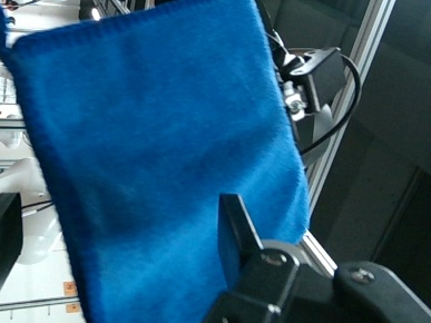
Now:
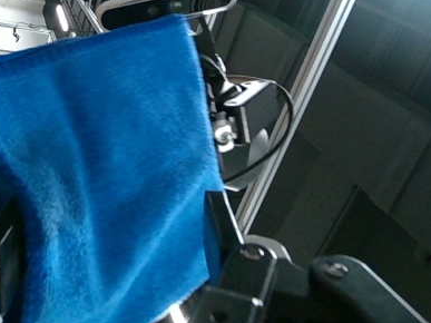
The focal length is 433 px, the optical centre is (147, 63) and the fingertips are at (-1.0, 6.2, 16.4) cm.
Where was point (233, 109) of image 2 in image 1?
[300, 78]
